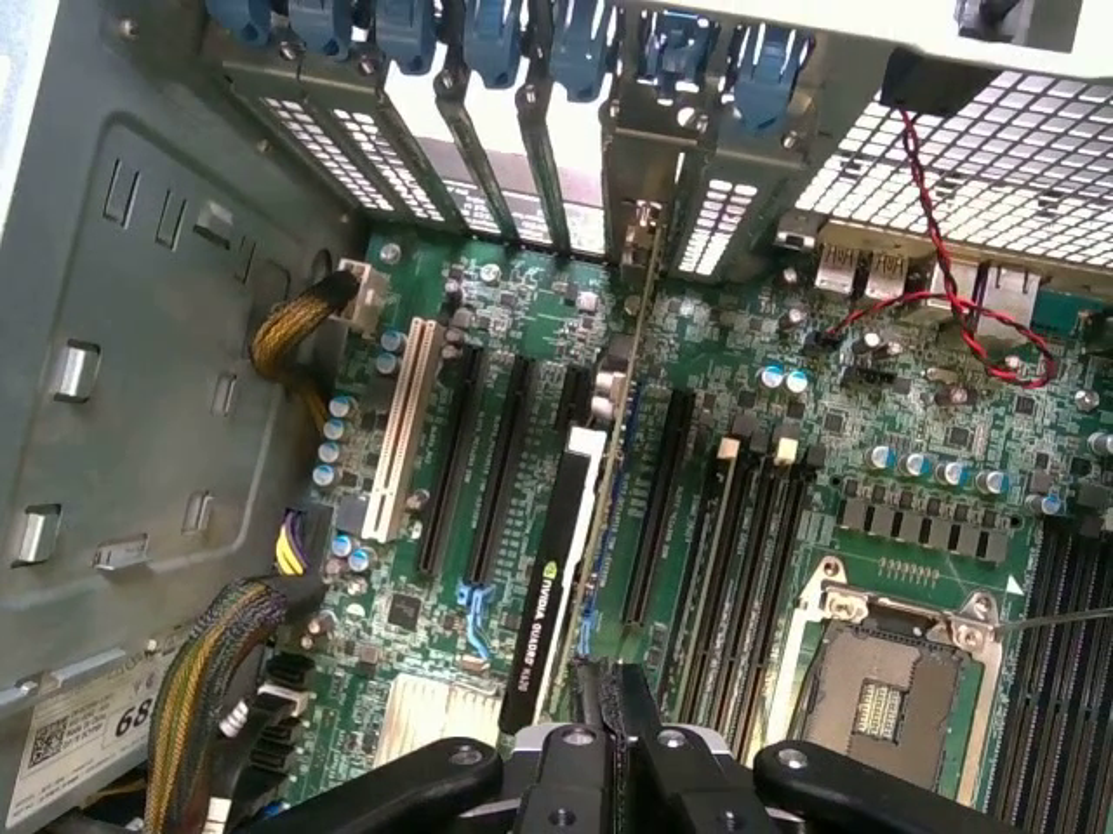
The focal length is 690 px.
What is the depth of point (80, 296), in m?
0.152
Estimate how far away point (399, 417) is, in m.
0.258
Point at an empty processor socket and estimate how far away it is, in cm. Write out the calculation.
Location: (889, 687)
Edge pixels: (806, 682), (947, 720)
Span in pixels = sqrt((947 - 806)**2 + (720 - 682)**2) = 146 px
True span ~ 5.3 cm
Depth = focal length * true span / span in pixels = 690 * 5.3 / 146 = 25.0 cm
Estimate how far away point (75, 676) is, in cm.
17.4
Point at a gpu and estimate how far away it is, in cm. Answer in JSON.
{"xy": [566, 575], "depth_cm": 19.0}
